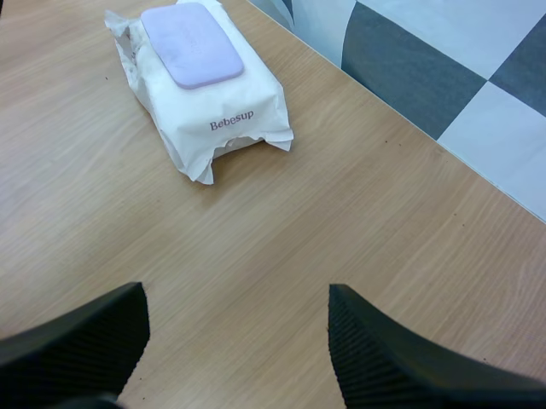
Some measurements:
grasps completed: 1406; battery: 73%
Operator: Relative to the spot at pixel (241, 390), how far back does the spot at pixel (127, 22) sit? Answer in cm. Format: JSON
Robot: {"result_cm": 7.6}
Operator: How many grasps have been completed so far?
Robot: So far, 1406 grasps have been completed.
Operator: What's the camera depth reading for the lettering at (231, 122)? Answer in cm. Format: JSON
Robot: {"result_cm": 29.0}
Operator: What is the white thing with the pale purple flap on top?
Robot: A pack of wipes
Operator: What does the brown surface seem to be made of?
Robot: Wood, or a wood-look material
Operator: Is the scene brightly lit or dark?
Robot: Brightly lit
